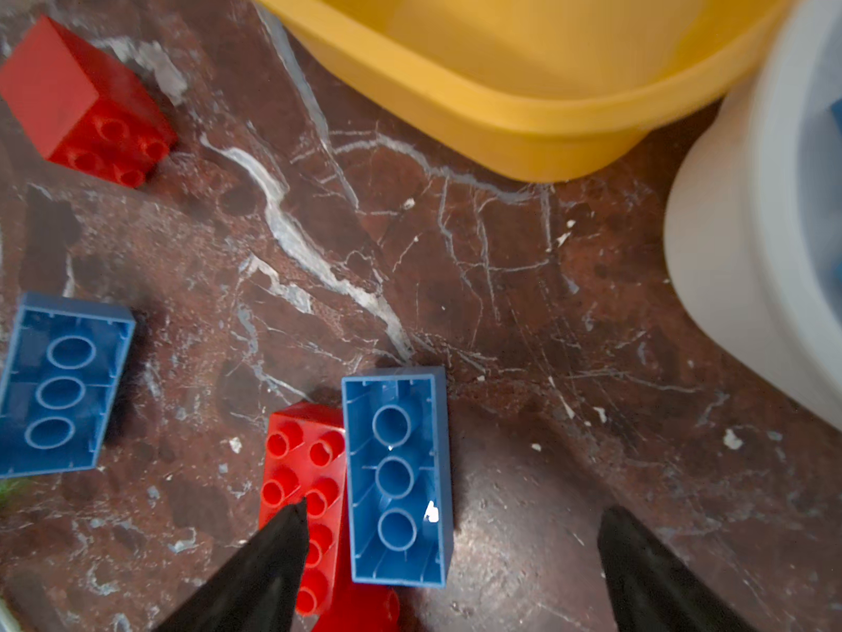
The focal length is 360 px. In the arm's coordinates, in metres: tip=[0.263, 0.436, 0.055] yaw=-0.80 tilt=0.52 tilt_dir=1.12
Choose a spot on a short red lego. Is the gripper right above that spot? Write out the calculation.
Short red lego: at (94, 124)
Where the gripper would land: (465, 461)
Gap right in the image: about -0.130 m
Gap up in the image: about 0.118 m
Image right, in the arm's axes = (cos(yaw), sin(yaw)) = (cos(-0.80), sin(-0.80)) = (0.697, -0.717)
Image up, in the arm's axes = (-sin(yaw), cos(yaw)) = (0.717, 0.697)
Move = gap right * image right + gap up * image up = -0.130 * (0.697, -0.717) + 0.118 * (0.717, 0.697) = (-0.006, 0.175) m
Target = tip + move = (0.263, 0.436) + (-0.006, 0.175) = (0.257, 0.611) m
Length of the move = sqrt((-0.006)^2 + 0.175^2) = 0.175 m
Lined up (within 0.02 m)? 0.175 >= 0.02, so no
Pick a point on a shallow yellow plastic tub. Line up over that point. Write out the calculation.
Shallow yellow plastic tub: at (501, 64)
Where the gripper would land: (465, 461)
Gap right in the image: about 0.015 m
Gap up in the image: about 0.136 m
Image right, in the arm's axes = (cos(yaw), sin(yaw)) = (cos(-0.80), sin(-0.80)) = (0.697, -0.717)
Image up, in the arm's axes = (-sin(yaw), cos(yaw)) = (0.717, 0.697)
Move = gap right * image right + gap up * image up = 0.015 * (0.697, -0.717) + 0.136 * (0.717, 0.697) = (0.108, 0.084) m
Target = tip + move = (0.263, 0.436) + (0.108, 0.084) = (0.371, 0.520) m
Length of the move = sqrt(0.108^2 + 0.084^2) = 0.137 m
Already lined up (within 0.02 m)? 0.137 >= 0.02, so no
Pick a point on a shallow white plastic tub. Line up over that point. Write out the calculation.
Shallow white plastic tub: at (772, 207)
Where the gripper would land: (465, 461)
Gap right in the image: about 0.058 m
Gap up in the image: about 0.066 m
Image right, in the arm's axes = (cos(yaw), sin(yaw)) = (cos(-0.80), sin(-0.80)) = (0.697, -0.717)
Image up, in the arm's axes = (-sin(yaw), cos(yaw)) = (0.717, 0.697)
Move = gap right * image right + gap up * image up = 0.058 * (0.697, -0.717) + 0.066 * (0.717, 0.697) = (0.088, 0.004) m
Target = tip + move = (0.263, 0.436) + (0.088, 0.004) = (0.351, 0.440) m
Length of the move = sqrt(0.088^2 + 0.004^2) = 0.088 m
Already lined up (within 0.02 m)? 0.088 >= 0.02, so no
